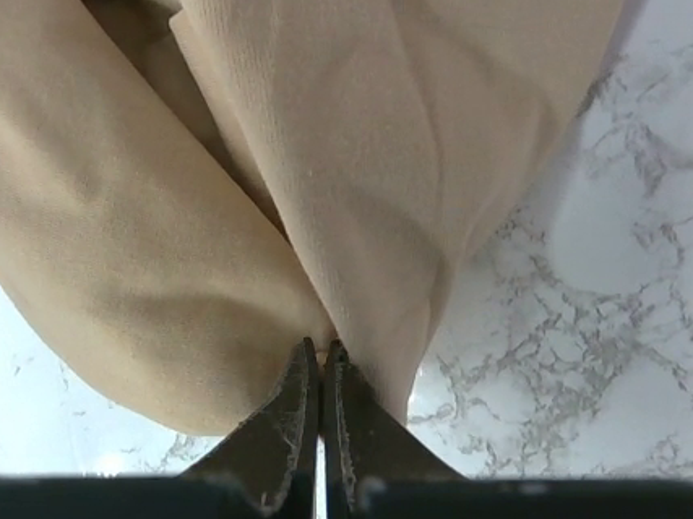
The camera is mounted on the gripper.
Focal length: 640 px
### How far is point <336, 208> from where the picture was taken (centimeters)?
12.0 centimeters.

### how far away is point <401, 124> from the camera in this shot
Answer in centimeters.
12.3 centimeters.

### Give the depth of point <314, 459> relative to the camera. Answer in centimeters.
8.3 centimeters.

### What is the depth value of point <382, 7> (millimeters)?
117 millimeters.

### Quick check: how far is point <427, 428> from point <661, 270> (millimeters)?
73 millimeters.

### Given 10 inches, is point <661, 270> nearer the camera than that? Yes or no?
Yes.

